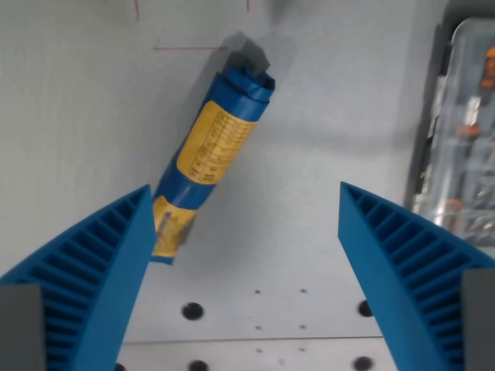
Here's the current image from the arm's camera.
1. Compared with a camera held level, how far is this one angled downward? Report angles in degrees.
63
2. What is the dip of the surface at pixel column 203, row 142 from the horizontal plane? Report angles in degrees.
29
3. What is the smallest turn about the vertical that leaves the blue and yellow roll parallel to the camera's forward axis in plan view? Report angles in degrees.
31
